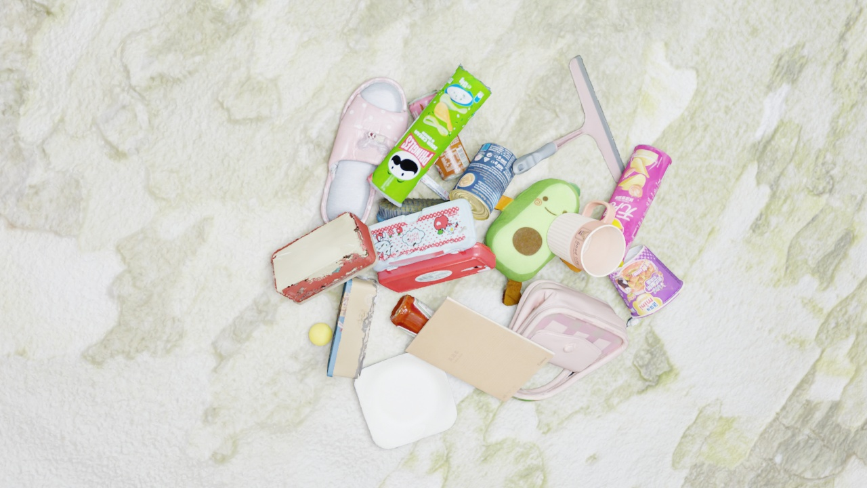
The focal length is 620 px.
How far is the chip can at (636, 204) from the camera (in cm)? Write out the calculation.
Edges: (669, 157), (625, 249)
Actual span across the line of sight: about 17.8 cm
Span in pixels = sqrt((669 - 625)^2 + (249 - 157)^2) = 102 px
Distance = focal length * actual span / span in pixels = 620 * 17.8 / 102 = 108.2 cm
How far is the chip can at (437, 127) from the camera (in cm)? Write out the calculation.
Edges: (475, 79), (381, 194)
Actual span across the line of sight: about 23.8 cm
Span in pixels = sqrt((475 - 381)^2 + (194 - 79)^2) = 149 px
Distance = focal length * actual span / span in pixels = 620 * 23.8 / 149 = 99.0 cm
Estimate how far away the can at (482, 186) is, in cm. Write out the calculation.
Edges: (514, 155), (473, 217)
Actual span across the line of sight: about 12.3 cm
Span in pixels = sqrt((514 - 473)^2 + (217 - 155)^2) = 74 px
Distance = focal length * actual span / span in pixels = 620 * 12.3 / 74 = 103.1 cm
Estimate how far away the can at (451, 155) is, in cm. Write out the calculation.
Edges: (421, 97), (458, 176)
Actual span across the line of sight: about 14.9 cm
Span in pixels = sqrt((458 - 421)^2 + (176 - 97)^2) = 87 px
Distance = focal length * actual span / span in pixels = 620 * 14.9 / 87 = 106.2 cm
